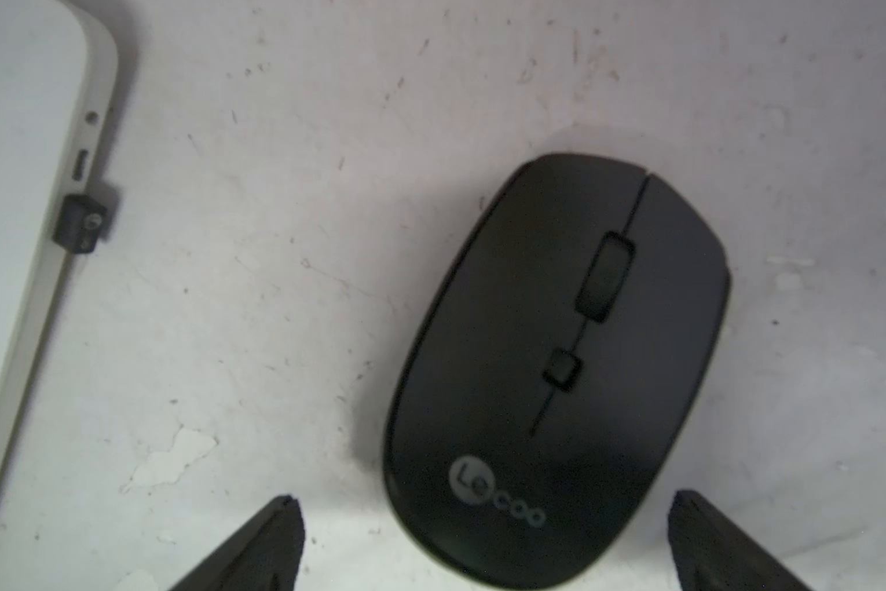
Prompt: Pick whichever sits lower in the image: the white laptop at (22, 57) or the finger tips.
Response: In the image, the finger tips appear lower than the white laptop at (22, 57).

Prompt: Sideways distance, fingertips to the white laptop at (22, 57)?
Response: It's 11.5 centimeters to the left.

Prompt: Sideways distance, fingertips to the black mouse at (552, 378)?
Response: It's 1.4 centimeters to the right.

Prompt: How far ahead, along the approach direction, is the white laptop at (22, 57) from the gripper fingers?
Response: 4.7 centimeters ahead.

